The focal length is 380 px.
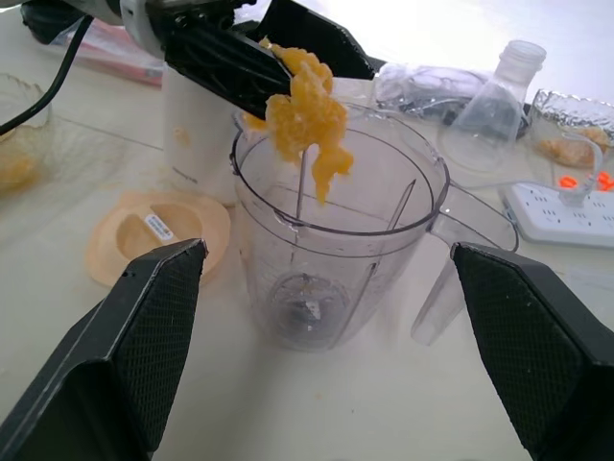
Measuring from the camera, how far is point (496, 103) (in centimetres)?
52.1

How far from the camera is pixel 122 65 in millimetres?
539

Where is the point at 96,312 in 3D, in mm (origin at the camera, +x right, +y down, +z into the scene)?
(-35, 14, 63)

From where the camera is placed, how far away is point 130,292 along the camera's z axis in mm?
66

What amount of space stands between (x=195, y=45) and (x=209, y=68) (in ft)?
0.04

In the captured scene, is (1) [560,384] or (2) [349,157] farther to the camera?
(2) [349,157]

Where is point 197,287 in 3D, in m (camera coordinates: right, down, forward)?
(-0.026, 0.014, 0.091)

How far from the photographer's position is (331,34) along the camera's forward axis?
0.22 metres

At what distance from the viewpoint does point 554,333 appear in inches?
2.42

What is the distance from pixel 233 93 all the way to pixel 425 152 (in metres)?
0.13

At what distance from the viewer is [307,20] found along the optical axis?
219mm

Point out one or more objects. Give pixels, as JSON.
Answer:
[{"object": "clear flask", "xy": [499, 107]}]

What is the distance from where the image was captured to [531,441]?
0.07 m

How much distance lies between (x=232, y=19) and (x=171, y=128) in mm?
192

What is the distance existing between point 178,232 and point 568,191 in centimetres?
47.8

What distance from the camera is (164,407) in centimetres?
6.9

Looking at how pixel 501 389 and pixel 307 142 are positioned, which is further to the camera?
pixel 307 142

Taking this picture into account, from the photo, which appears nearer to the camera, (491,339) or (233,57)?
(491,339)
